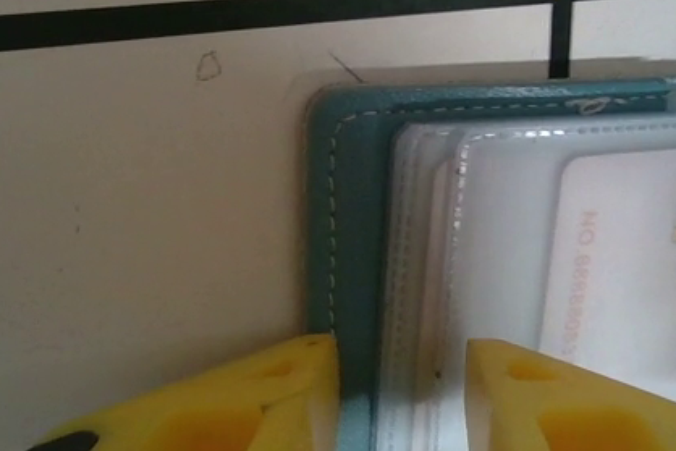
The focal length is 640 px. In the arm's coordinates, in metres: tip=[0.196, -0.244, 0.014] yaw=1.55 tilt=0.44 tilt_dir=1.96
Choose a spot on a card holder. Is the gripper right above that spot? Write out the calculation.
Card holder: at (324, 228)
Going straight down, the gripper lands at: (401, 365)
Offset right in the picture ≈ -0.009 m
Offset up in the picture ≈ 0.023 m
Picture right, in the arm's axes = (cos(yaw), sin(yaw)) = (cos(1.55), sin(1.55)) = (0.021, 1.000)
Picture up, in the arm's axes = (-sin(yaw), cos(yaw)) = (-1.000, 0.021)
Move = offset right × picture right + offset up × picture up = -0.009 × (0.021, 1.000) + 0.023 × (-1.000, 0.021) = (-0.023, -0.009) m
Goal = tip + move = (0.196, -0.244) + (-0.023, -0.009) = (0.173, -0.253) m
Distance to move = √((-0.023)² + (-0.009)²) = 0.025 m
Lined up (within 0.02 m)? 0.025 ≥ 0.02, so no
